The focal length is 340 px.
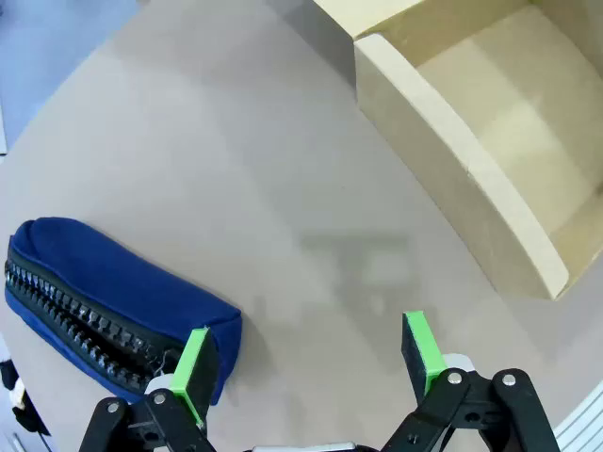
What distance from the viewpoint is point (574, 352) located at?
0.207m

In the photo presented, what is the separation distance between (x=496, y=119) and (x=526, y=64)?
75 millimetres

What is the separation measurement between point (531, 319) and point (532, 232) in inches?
4.54

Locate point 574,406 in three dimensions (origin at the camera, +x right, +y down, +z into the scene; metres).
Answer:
(0.237, 0.152, 0.199)

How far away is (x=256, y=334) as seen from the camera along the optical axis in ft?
0.821

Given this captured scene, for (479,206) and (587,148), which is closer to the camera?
(479,206)

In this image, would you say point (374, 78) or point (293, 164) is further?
point (293, 164)

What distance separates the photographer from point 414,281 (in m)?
0.237

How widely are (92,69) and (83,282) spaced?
0.865 ft

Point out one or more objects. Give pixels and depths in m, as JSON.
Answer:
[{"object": "navy pouch", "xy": [105, 293], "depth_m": 0.201}]

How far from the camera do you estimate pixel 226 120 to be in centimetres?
27.4

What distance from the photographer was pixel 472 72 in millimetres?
245

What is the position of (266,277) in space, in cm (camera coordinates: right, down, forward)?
(-2.7, 3.5, 25.4)

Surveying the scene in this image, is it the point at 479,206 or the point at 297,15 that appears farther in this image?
the point at 297,15

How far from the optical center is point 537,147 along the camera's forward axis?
230mm

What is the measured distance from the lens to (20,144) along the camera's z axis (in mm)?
321

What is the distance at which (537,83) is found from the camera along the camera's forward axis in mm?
235

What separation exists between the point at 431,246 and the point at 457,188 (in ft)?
0.202
